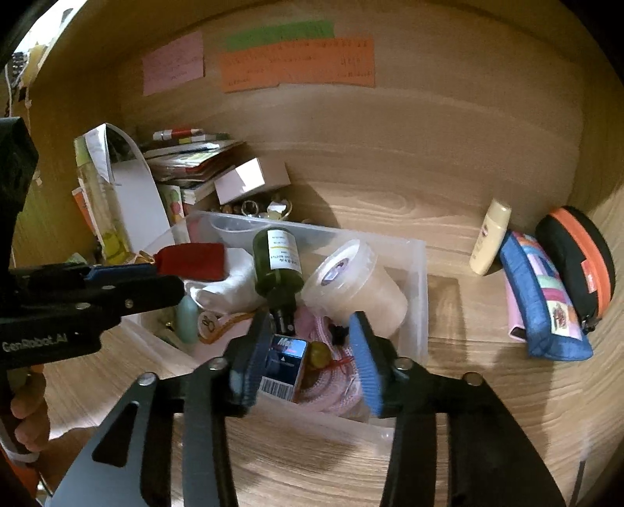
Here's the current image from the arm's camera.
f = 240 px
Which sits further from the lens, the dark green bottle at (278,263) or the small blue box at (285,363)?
The dark green bottle
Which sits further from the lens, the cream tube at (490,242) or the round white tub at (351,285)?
The cream tube
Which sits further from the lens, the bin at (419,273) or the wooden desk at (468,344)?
The wooden desk
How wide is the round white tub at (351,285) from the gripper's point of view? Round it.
About 5cm
